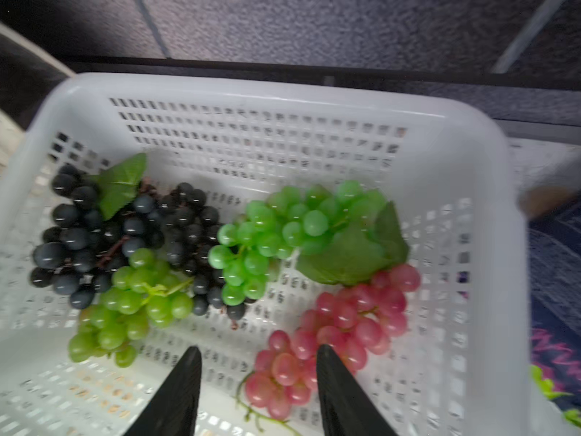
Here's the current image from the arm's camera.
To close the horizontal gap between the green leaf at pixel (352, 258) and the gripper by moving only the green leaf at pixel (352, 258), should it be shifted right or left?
left
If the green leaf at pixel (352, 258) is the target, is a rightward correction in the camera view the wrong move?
no
